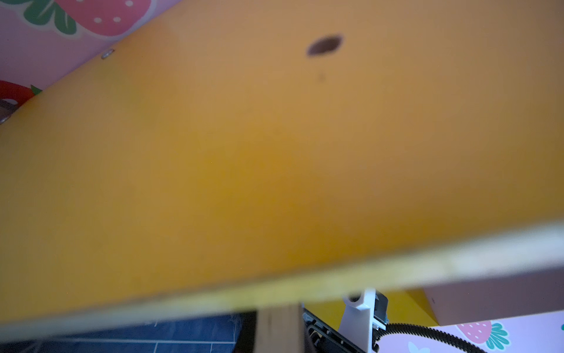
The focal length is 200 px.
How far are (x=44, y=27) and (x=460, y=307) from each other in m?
0.57

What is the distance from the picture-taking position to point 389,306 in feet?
1.33

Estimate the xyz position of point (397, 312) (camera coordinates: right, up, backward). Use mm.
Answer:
(249, -236, -394)

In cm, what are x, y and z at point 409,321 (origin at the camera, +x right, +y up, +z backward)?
(26.3, -24.5, -38.2)

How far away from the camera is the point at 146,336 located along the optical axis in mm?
97

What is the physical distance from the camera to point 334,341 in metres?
0.18

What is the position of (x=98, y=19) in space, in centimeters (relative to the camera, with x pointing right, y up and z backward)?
(-14.0, 12.5, -15.9)

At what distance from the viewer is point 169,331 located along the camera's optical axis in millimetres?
109

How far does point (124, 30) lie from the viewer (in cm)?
16.9

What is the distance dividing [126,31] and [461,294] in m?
0.51

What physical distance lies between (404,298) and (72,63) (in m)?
0.59

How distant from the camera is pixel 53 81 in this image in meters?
0.19

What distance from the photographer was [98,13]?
0.15 m

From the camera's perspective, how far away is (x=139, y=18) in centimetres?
16.4

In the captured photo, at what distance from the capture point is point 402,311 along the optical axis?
15.44 inches
